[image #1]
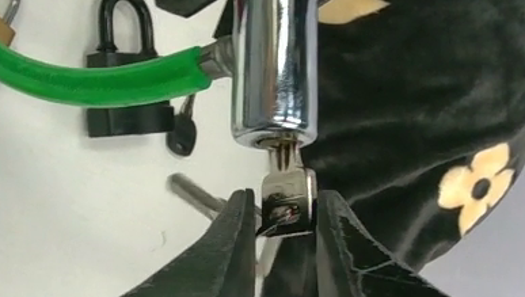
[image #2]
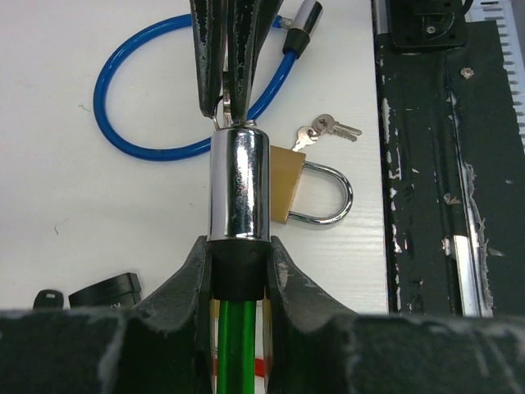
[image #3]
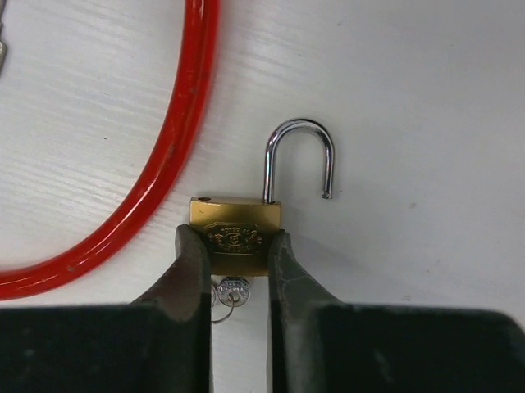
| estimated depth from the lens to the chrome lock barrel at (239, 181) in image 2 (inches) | 4.6 |
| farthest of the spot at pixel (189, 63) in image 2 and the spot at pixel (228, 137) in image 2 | spot at pixel (189, 63) in image 2 |
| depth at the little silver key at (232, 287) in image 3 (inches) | 6.0 |
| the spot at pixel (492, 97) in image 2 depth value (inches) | 13.1 |
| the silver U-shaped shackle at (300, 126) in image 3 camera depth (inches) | 5.8 |
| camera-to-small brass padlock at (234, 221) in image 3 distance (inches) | 5.6 |
